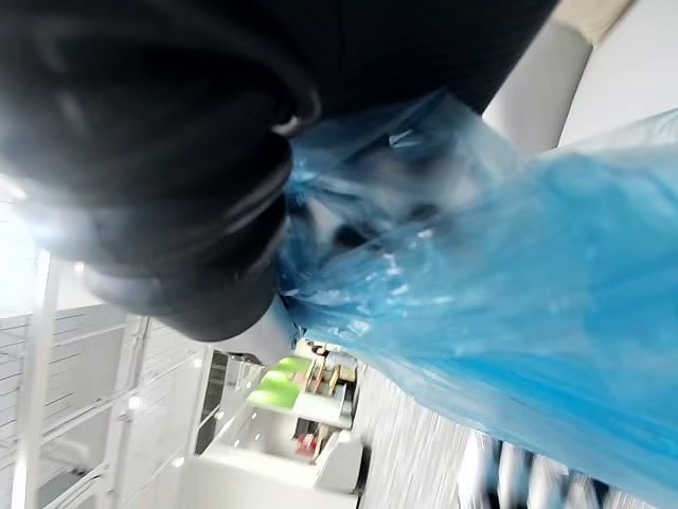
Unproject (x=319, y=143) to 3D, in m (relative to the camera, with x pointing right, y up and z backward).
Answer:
(-0.002, 0.031, -0.080)

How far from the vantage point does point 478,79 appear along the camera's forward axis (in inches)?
3.03

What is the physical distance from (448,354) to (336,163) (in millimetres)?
70

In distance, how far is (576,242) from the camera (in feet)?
0.34

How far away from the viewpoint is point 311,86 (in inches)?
2.24

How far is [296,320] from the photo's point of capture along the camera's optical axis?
0.12m

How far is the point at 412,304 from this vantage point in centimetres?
10.2

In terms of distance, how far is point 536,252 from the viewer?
0.335 feet

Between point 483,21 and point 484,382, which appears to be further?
point 484,382

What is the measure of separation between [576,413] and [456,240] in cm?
6.3

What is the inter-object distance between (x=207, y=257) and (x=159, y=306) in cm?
1.8

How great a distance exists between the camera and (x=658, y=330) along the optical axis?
86 mm

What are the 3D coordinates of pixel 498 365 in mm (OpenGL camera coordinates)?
(54, -31, -101)

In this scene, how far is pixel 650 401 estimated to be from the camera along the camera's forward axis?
85mm

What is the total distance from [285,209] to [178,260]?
2.8 cm

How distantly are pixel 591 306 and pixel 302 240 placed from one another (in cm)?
9.1

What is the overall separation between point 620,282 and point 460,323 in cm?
4.8

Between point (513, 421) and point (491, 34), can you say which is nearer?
point (491, 34)

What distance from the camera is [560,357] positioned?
0.09 metres

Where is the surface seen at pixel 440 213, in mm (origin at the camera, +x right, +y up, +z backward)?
(36, 18, -102)

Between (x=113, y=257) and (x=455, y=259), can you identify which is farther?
(x=455, y=259)
